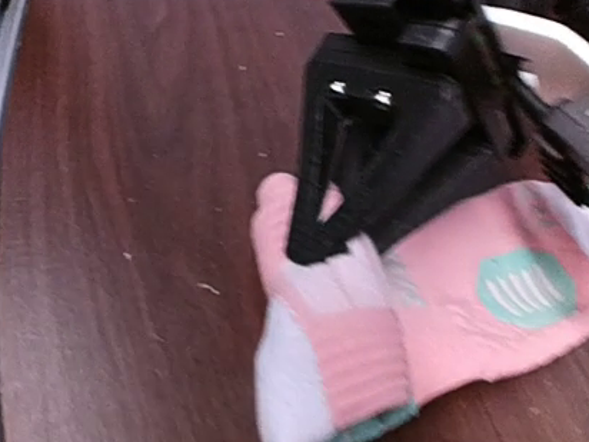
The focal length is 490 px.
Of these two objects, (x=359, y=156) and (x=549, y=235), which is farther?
(x=549, y=235)

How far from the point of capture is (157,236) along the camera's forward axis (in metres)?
0.195

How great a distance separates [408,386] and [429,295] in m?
0.064

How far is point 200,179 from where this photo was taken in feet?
0.711

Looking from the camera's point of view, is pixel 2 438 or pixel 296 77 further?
pixel 296 77

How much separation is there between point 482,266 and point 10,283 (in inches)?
7.89

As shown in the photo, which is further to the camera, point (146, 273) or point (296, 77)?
point (296, 77)

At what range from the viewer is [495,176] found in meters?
0.179

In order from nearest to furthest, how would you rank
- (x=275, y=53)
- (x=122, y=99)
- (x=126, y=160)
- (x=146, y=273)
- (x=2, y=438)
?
(x=2, y=438) → (x=146, y=273) → (x=126, y=160) → (x=122, y=99) → (x=275, y=53)

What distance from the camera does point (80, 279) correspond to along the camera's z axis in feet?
0.578

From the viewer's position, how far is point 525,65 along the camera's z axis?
0.494 feet

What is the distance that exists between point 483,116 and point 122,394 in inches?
6.19

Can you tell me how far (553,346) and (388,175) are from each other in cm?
11.7

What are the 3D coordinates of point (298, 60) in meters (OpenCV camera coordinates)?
(0.002, -0.098, 0.286)

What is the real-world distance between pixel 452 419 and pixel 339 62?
142 mm

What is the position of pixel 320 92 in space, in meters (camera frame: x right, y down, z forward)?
(0.010, -0.048, 0.175)

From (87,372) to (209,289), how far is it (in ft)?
0.186

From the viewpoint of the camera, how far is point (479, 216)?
0.221 metres

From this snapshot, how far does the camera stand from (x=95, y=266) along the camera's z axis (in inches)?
7.11

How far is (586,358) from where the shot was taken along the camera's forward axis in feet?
0.650

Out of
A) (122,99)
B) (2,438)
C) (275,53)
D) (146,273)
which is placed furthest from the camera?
(275,53)

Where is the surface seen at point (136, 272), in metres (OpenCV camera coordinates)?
(-0.062, 0.020, 0.183)

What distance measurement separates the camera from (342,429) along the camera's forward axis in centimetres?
12.1
